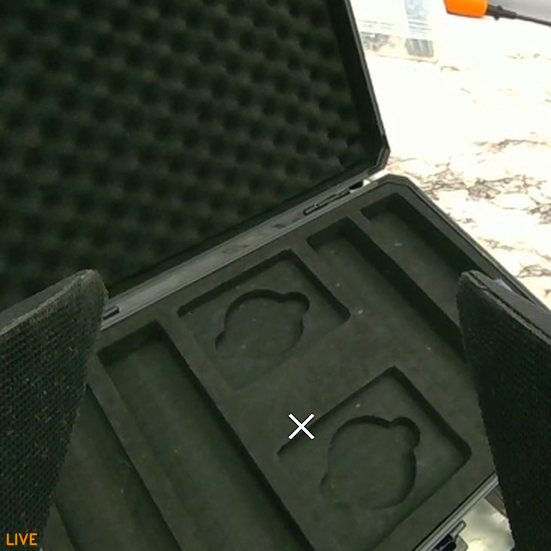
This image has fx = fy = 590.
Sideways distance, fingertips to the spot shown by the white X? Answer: right 0.4 centimeters
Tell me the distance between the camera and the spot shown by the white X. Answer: around 32.9 centimeters
